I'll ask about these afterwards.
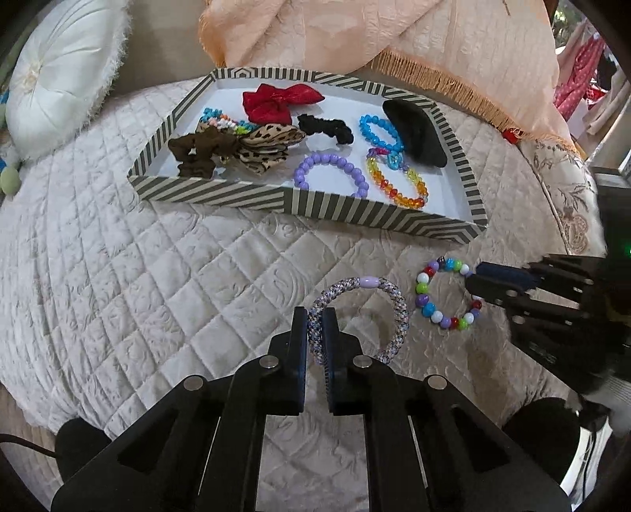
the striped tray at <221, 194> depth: 17.6 centimetres.
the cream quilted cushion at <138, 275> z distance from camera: 15.9 centimetres.
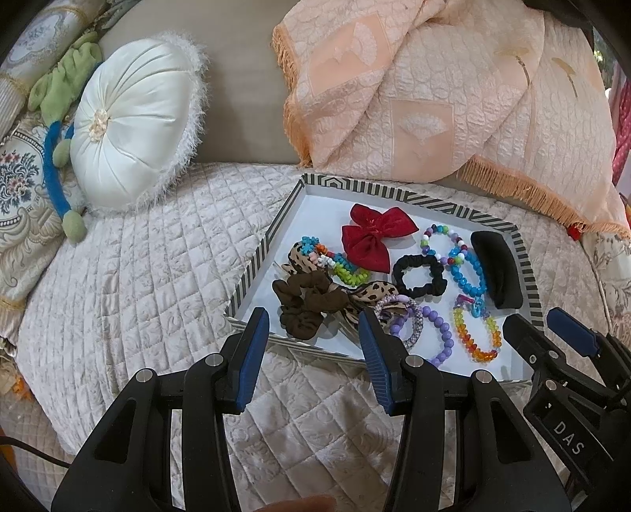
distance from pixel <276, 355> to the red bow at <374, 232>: 16.7 centimetres.
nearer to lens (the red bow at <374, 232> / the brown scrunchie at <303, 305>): The brown scrunchie.
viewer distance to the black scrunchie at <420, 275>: 25.7 centimetres.
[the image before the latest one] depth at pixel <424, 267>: 19.2 centimetres.
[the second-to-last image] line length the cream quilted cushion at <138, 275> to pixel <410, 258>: 22.6 centimetres.
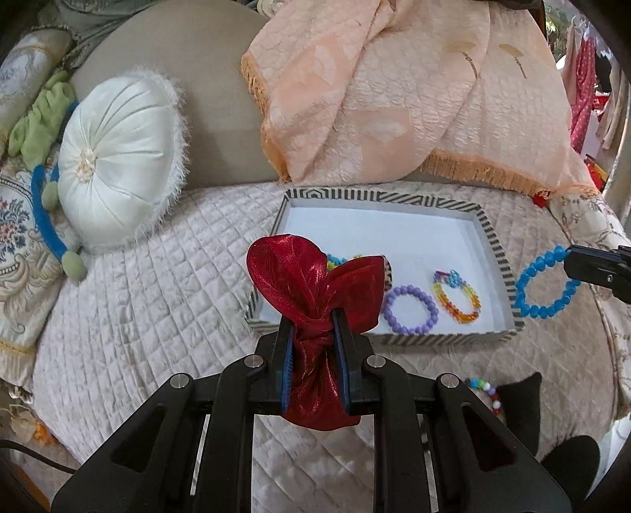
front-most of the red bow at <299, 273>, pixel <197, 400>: Pixel <197, 400>.
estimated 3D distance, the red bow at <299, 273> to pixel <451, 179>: 43.1 centimetres.
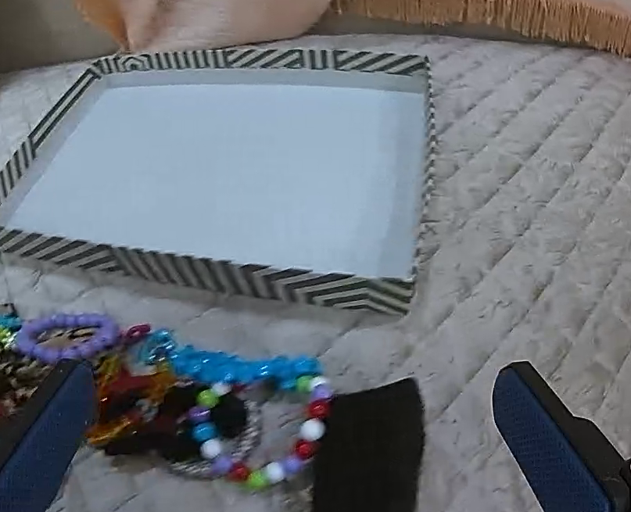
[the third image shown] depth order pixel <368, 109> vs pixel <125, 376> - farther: Pixel <368, 109>.
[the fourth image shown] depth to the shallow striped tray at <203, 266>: 26.6 centimetres.
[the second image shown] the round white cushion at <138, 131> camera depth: 27.7 centimetres.
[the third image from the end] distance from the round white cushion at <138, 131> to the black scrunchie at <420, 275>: 46.3 centimetres.
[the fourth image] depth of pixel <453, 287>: 27.6 centimetres.
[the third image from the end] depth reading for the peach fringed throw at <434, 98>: 26.9 centimetres.
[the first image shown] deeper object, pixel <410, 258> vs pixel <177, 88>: Pixel <177, 88>.
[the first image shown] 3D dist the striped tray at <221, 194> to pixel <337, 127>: 13.4 centimetres.
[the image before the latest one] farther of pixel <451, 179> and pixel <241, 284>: Pixel <451, 179>.
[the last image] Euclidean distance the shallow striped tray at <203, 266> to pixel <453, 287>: 14.6 centimetres.
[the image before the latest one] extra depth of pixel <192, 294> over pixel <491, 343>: 8.3 centimetres.
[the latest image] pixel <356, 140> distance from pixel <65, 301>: 24.2 centimetres.
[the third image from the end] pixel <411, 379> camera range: 7.0 centimetres.
